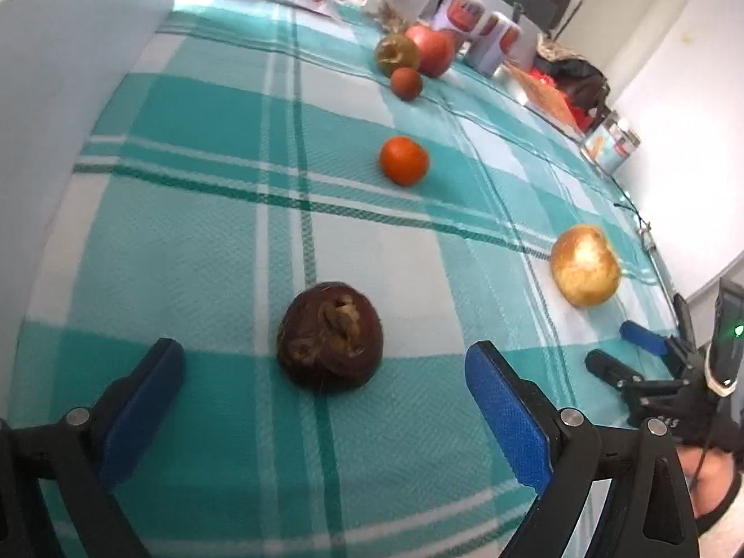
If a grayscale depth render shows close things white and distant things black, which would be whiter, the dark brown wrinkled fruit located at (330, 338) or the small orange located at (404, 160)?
The dark brown wrinkled fruit
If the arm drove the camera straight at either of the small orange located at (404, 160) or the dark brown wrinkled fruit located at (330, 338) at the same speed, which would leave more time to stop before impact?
The small orange
